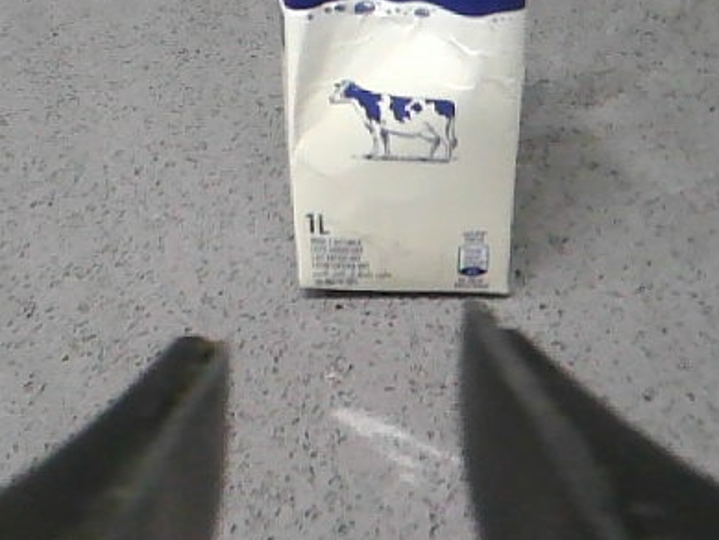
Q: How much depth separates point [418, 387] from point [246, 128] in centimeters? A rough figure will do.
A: 11
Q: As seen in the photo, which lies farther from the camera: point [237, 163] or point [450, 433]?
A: point [237, 163]
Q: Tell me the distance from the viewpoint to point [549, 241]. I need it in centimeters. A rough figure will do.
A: 35
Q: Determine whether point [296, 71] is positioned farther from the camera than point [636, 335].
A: No
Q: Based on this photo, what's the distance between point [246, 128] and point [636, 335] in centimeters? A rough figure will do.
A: 20
